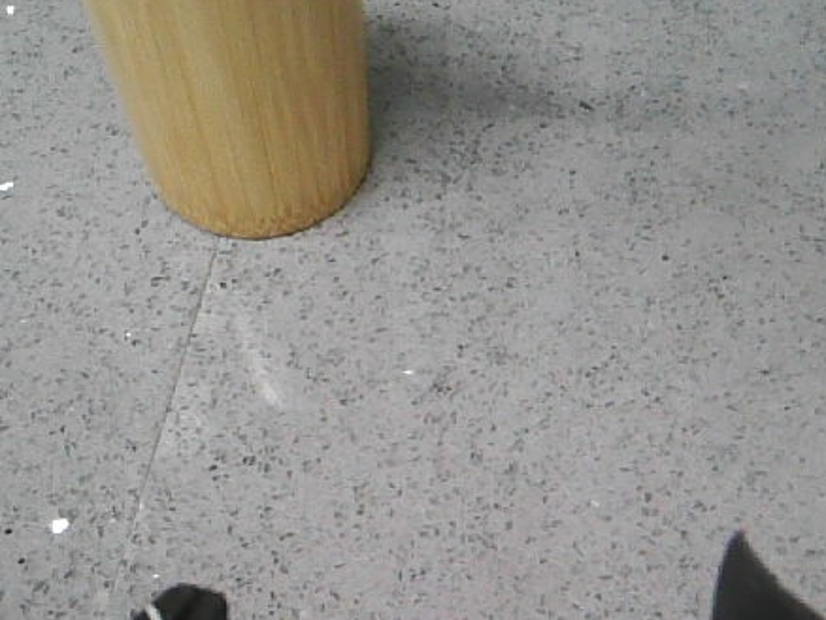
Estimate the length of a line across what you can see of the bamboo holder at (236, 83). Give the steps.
Actual size: about 7.7 cm
Opposite edges: (123, 99), (368, 99)
Size in the image = 368 - 123 = 245 px
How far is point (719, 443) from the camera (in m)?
0.288
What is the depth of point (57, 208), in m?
0.329
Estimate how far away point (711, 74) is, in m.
0.366
